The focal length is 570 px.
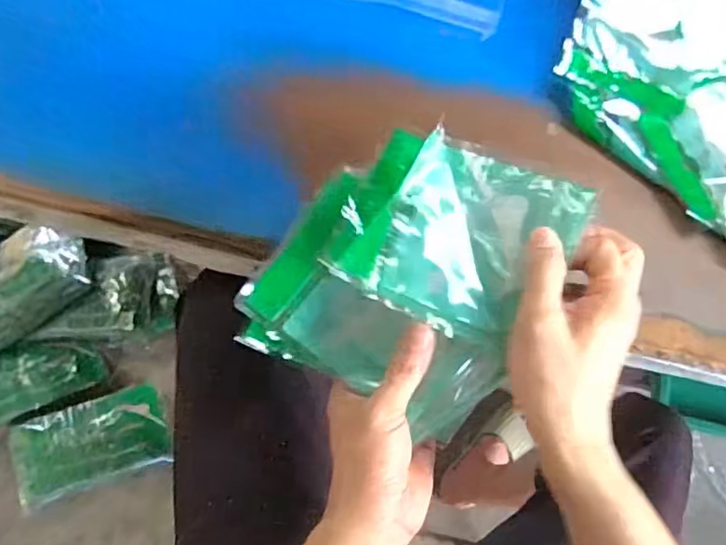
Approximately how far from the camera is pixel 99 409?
1036 mm

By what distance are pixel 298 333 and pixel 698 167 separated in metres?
0.334

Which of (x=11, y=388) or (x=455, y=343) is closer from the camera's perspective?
(x=455, y=343)

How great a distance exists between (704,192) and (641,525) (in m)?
0.266

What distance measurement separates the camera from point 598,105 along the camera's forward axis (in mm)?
463

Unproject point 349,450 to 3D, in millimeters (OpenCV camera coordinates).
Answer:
(-7, 107, 333)

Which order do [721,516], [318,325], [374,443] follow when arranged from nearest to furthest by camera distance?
[374,443] → [318,325] → [721,516]

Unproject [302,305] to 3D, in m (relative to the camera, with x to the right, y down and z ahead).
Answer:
(-0.037, 0.023, 0.369)

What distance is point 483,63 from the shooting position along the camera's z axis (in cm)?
50.5

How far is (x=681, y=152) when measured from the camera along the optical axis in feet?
1.455

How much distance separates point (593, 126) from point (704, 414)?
0.548 metres

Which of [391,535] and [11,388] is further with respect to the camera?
[11,388]

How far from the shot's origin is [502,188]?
0.355 meters

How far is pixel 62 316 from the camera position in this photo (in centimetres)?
105.3

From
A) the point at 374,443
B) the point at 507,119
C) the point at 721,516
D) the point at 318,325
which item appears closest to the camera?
the point at 374,443

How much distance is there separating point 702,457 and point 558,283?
3.295ft

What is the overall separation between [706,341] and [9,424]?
1.135 meters

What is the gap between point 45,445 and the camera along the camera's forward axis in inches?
40.54

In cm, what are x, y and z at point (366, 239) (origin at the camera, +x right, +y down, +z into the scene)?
(0.4, -1.7, 34.5)

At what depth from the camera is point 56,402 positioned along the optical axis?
3.556 feet

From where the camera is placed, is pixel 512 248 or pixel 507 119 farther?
pixel 507 119

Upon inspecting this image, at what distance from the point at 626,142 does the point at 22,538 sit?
3.761ft

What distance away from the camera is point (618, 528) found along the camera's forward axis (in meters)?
0.288
